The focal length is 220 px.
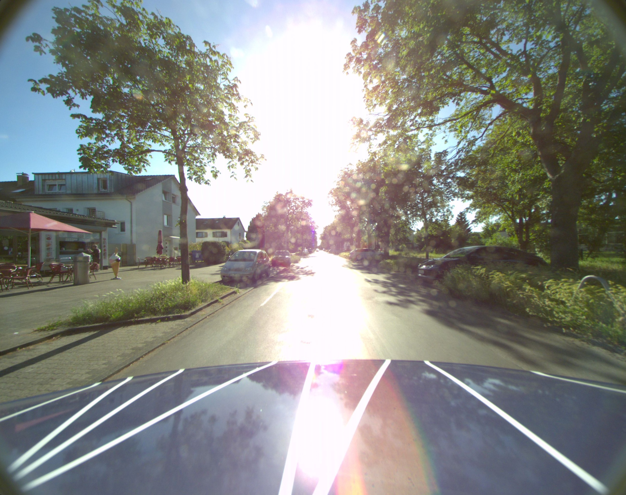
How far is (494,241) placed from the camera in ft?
69.2

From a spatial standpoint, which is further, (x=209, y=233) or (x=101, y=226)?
(x=209, y=233)

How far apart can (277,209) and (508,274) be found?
23354 mm

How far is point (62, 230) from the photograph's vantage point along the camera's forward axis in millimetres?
9762

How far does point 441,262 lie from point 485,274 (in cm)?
264

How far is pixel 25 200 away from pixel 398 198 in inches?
1293

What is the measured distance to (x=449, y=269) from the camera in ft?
28.3

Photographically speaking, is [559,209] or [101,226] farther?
[101,226]

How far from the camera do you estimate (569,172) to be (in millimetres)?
6145

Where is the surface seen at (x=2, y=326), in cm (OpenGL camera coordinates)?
(-668, -164, -472)

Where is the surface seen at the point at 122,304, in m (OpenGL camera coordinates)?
(-4.75, -1.35, -5.43)

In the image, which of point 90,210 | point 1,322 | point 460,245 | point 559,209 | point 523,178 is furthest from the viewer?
point 460,245

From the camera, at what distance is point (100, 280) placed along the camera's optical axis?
11.1 m

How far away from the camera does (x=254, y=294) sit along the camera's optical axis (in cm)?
858

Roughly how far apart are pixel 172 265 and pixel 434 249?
3127cm

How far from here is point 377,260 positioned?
2264cm

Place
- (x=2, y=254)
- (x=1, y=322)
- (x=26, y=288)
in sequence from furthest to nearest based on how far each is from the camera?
(x=2, y=254) > (x=26, y=288) > (x=1, y=322)

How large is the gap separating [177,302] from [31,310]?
12.8 feet

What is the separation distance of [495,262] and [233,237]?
152 feet

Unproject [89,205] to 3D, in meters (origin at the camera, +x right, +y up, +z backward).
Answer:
(-20.73, 4.15, -20.31)

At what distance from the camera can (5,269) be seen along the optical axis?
29.4 ft

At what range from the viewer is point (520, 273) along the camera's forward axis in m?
6.40

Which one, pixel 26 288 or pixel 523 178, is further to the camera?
pixel 523 178
